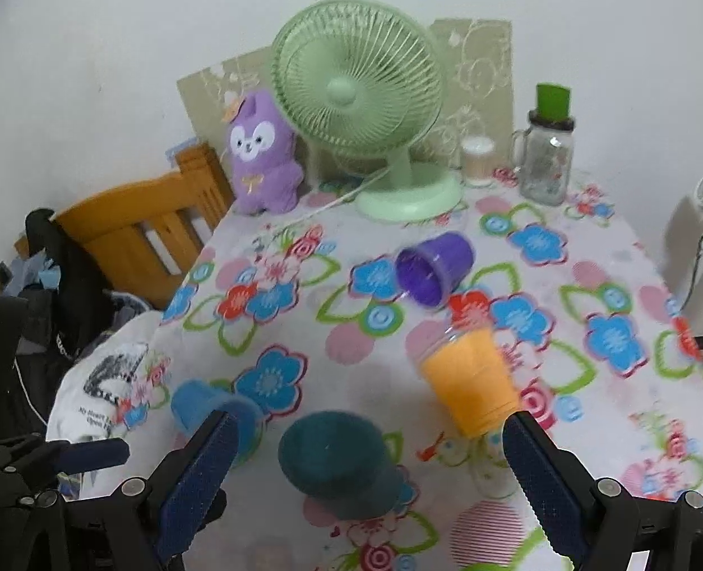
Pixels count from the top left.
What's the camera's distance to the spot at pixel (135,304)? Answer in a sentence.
The depth is 89.9 cm.
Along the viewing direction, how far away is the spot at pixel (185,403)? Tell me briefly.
28.0 cm from the camera.
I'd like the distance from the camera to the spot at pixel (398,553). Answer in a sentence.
The camera is 20.3 cm from the spot at pixel (398,553).
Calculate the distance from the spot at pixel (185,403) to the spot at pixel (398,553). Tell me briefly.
Approximately 22.7 cm.
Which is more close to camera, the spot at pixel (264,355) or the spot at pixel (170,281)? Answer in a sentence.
That's the spot at pixel (264,355).
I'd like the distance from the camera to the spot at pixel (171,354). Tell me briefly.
Somewhere near 40.7 cm.
